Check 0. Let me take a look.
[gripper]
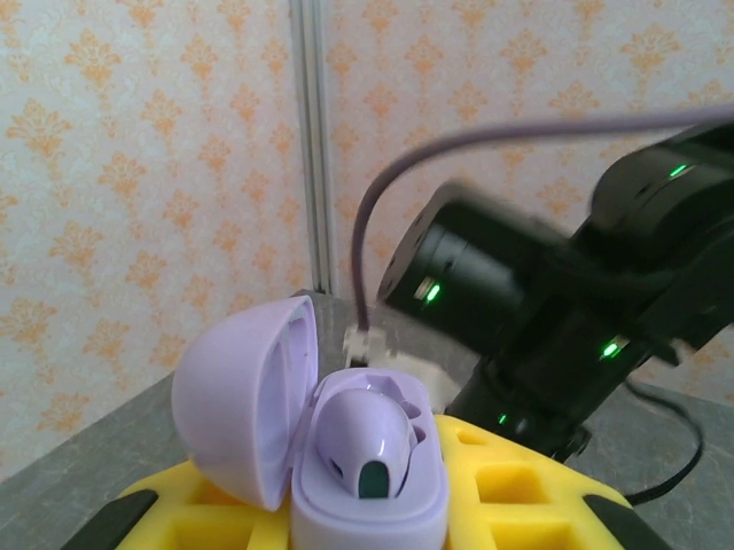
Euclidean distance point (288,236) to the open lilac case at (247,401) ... 77.5 centimeters
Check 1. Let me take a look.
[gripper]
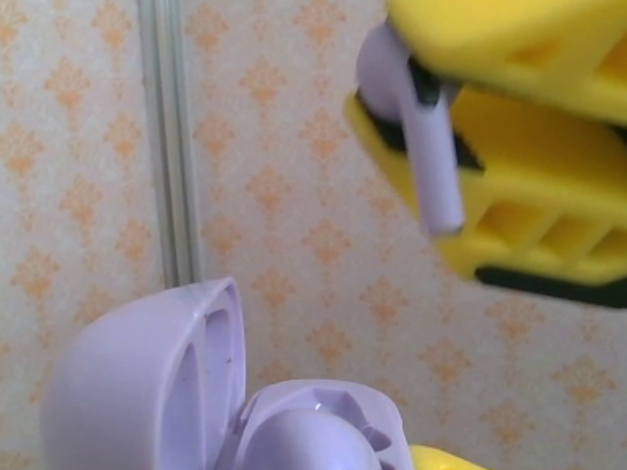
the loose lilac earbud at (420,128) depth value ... 8.3 centimeters
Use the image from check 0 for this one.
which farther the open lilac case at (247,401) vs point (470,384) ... point (470,384)
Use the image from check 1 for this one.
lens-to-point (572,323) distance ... 63.4 centimeters
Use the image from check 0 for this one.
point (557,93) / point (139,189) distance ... 54.6 centimeters
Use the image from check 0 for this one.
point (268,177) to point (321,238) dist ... 16.6 centimeters
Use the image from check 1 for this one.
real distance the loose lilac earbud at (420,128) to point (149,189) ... 72.2 centimeters
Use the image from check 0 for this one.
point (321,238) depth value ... 85.6 centimeters
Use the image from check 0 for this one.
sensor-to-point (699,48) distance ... 49.6 centimeters
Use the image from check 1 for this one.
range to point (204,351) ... 6.9 centimeters
